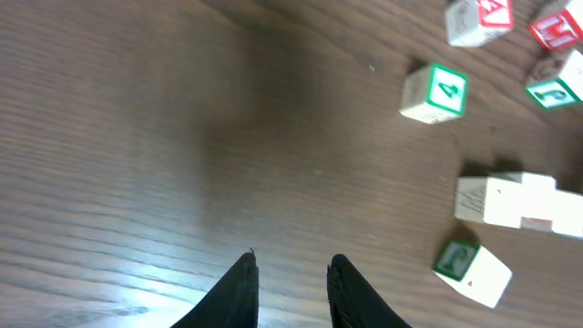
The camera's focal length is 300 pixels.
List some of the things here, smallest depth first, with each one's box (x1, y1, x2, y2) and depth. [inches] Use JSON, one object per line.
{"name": "white cube block", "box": [400, 64, 469, 124], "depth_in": 7.5}
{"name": "white cube block", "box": [434, 240, 512, 308], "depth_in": 7.6}
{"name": "white cube block", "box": [455, 177, 523, 228], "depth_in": 7.9}
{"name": "white cube block", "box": [445, 0, 514, 47], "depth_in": 8.3}
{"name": "white cube block", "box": [526, 49, 583, 110], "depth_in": 8.9}

